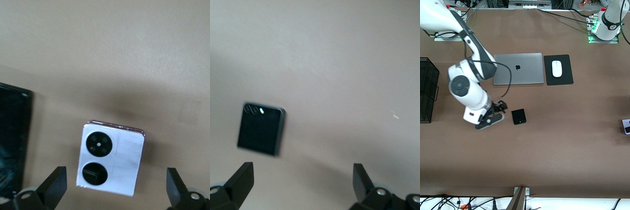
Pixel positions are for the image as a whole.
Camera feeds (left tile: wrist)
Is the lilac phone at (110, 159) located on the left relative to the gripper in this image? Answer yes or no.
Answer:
Yes
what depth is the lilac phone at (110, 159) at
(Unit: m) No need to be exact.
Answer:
0.20
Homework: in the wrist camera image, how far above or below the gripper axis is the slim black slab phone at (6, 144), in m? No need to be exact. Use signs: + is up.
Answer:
+0.01
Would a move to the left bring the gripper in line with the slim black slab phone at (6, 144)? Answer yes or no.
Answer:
Yes
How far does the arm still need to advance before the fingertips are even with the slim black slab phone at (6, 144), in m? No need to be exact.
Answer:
0.05
